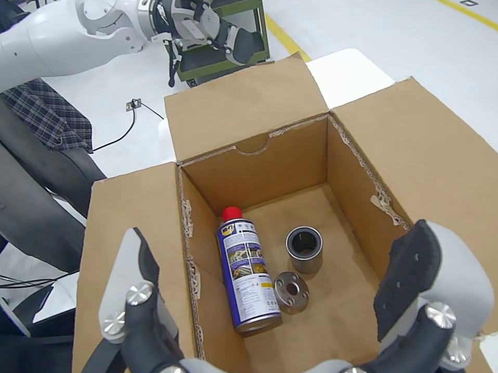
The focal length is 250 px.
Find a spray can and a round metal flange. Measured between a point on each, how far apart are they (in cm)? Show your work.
Spray can: pixel (252, 296), depth ≈ 32.7 cm
Round metal flange: pixel (291, 289), depth ≈ 36.1 cm
Gap across the image ≈ 5.3 cm
Depth gap = 36.1 - 32.7 = 3.4 cm
Straight-line distance = sqrt(gap across the image^2 + depth gap^2) = sqrt(5.3^2 + 3.4^2) = 6.3 cm
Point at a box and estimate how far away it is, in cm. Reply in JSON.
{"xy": [258, 140], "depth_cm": 35.5}
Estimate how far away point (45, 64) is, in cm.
37.4
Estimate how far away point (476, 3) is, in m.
1.96
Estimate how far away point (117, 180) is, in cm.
33.8
